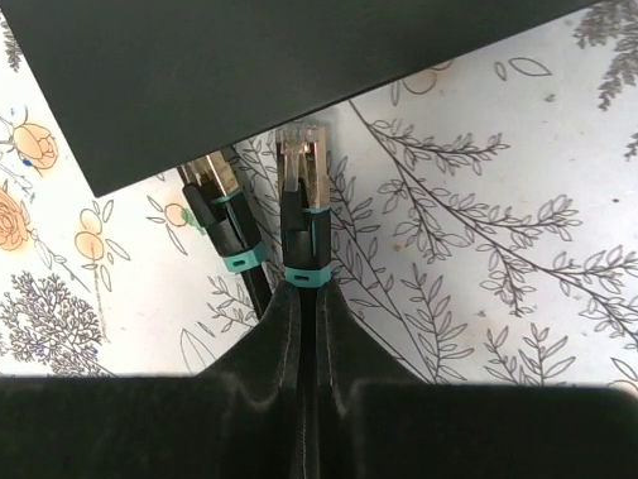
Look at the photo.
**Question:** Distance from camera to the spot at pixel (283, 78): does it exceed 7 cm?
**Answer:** Yes.

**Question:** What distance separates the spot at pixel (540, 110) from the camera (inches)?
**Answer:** 5 in.

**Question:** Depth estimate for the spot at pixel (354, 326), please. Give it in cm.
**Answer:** 10 cm.

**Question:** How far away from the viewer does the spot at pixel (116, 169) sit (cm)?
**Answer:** 13 cm.

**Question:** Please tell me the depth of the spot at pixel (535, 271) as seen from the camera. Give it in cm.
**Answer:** 13 cm.

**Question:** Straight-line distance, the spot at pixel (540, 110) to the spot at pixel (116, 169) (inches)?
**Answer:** 4 in.

